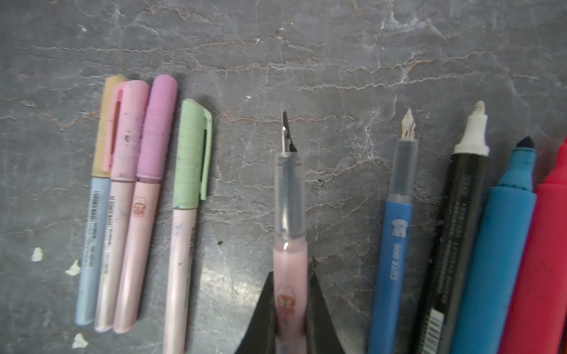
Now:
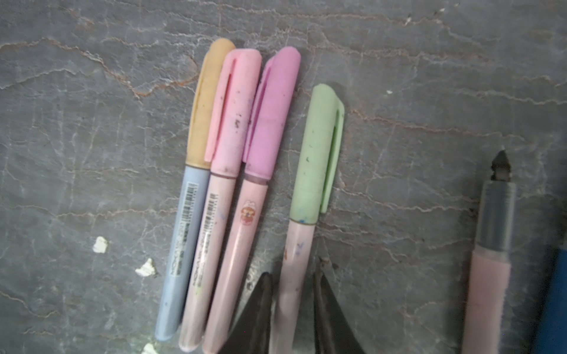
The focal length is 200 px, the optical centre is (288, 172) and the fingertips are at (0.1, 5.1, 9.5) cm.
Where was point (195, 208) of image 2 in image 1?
[101, 210]
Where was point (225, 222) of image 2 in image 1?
[126, 218]
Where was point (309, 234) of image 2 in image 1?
[186, 217]
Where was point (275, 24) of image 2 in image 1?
[161, 58]
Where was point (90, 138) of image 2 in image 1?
[28, 167]
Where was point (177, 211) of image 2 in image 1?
[88, 215]
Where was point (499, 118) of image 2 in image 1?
[332, 104]
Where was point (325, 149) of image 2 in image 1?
[193, 148]
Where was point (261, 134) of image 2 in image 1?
[145, 144]
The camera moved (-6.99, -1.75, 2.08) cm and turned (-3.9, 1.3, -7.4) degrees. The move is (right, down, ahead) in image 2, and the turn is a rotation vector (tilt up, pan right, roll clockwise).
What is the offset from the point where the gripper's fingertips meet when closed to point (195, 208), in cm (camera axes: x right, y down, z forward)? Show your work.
In image 1: (101, 210)
Lens distortion: small
Corrected for the turn = (101, 210) rotated by (3.9, -1.3, 7.4) degrees = (91, 172)
Disparity in x = 91 − 195 = -104 px
Pixels from centre = 91 − 288 = -197 px
Depth = (focal length × move right − pixels from centre × move ahead) ÷ disparity = (200 × (-6.99) − (-197) × 2.08) ÷ (-104) = (-1398 − (-409.76)) ÷ (-104) = -988.24 ÷ (-104) = 9.5 cm
Right of the camera = (x − centre x) × depth ÷ focal length = (195 − 288) × 9.5 ÷ 200 = -4.4 cm
Down from the camera = (y − centre y) × depth ÷ focal length = (208 − 172) × 9.5 ÷ 200 = 1.7 cm
Offset = (right, down, depth) − fingertips = (-4.4, 1.7, 9.5) − (0.1, 5.1, 9.5) = (-4.5, -3.4, 0.0) cm
Between the fingers? no
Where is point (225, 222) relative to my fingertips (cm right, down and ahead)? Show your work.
In image 1: (126, 218)
Lens distortion: small
Corrected for the turn = (126, 218) rotated by (3.9, -1.3, 7.4) degrees = (116, 183)
Disparity in x = 116 − 225 = -109 px
Pixels from centre = 116 − 288 = -172 px
Depth = (focal length × move right − pixels from centre × move ahead) ÷ disparity = (200 × (-6.99) − (-172) × 2.08) ÷ (-109) = (-1398 − (-357.76)) ÷ (-109) = -1040.24 ÷ (-109) = 9.5 cm
Right of the camera ≈ -3.0 cm
Down from the camera ≈ 2.2 cm
Offset = (right, down, depth) − fingertips = (-3.0, 2.2, 9.5) − (0.1, 5.1, 9.5) = (-3.1, -2.9, 0.0) cm
Between the fingers? no
